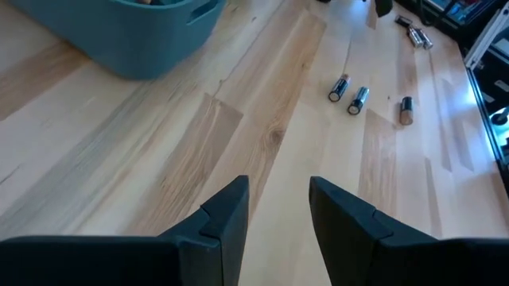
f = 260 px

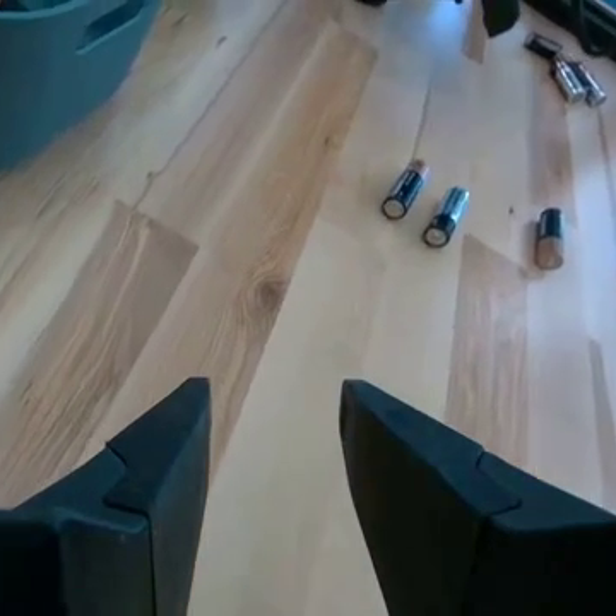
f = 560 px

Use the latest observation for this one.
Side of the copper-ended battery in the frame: right.
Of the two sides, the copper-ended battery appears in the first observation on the right.
